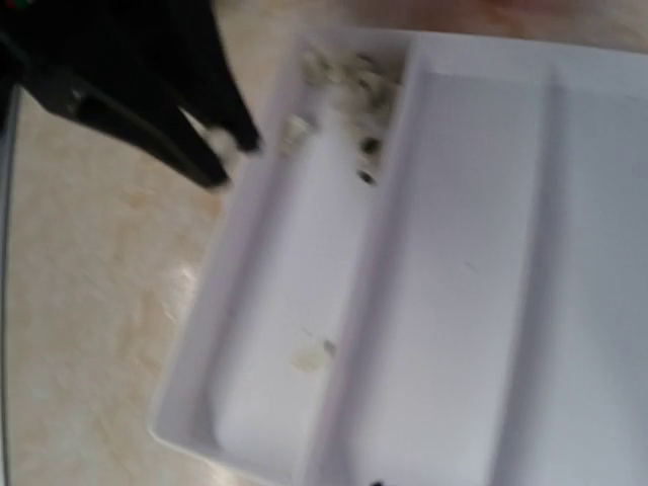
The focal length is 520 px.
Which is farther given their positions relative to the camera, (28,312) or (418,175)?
(28,312)

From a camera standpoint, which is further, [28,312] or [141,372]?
[28,312]

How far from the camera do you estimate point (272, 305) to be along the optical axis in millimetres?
293

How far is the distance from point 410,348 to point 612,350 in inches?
4.06

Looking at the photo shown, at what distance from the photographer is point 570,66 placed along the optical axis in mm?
281

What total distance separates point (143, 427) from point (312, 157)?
0.196 m

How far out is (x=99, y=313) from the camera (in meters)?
0.328

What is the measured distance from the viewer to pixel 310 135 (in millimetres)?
333

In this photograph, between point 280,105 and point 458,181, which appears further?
point 280,105

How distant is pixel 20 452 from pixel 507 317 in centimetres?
31.9

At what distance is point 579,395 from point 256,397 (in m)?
0.168

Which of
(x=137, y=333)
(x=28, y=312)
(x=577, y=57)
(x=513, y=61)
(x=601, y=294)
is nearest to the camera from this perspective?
(x=601, y=294)

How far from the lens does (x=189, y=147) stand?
0.583 feet

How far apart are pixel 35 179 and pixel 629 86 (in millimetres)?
443

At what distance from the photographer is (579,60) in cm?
27.4

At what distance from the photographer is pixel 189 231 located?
333 mm

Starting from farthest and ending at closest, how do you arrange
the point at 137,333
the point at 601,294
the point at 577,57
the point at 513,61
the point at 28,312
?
the point at 28,312, the point at 137,333, the point at 513,61, the point at 577,57, the point at 601,294

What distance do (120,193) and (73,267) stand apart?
0.064 meters

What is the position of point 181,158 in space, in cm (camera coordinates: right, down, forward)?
(-4.9, -3.0, 18.1)

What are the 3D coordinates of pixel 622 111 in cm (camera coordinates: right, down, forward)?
(18.4, -8.0, 28.2)

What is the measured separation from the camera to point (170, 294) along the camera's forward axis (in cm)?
31.9

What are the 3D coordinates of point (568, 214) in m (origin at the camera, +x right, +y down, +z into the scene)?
(0.137, -0.016, 0.268)

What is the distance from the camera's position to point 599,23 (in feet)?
1.018
